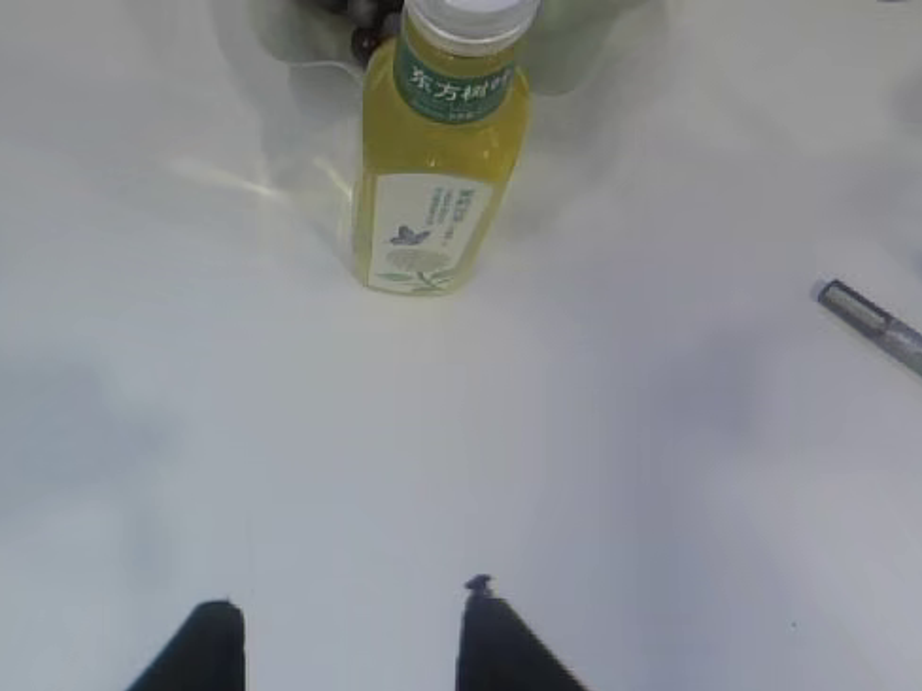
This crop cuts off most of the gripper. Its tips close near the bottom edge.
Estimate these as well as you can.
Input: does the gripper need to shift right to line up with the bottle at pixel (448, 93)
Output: Yes
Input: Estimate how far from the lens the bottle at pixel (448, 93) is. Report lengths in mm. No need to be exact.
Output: 308 mm
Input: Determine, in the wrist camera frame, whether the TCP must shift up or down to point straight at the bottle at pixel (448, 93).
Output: Up
